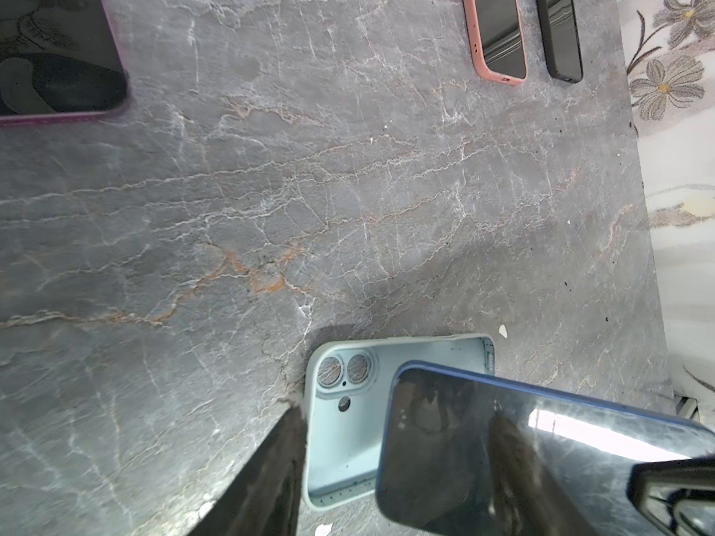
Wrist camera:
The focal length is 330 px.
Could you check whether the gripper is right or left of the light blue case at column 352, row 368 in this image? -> right
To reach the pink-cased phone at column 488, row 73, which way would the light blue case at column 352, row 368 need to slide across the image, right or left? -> right
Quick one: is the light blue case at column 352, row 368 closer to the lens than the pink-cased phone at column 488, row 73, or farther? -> closer
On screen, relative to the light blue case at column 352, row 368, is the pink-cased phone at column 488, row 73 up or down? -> up
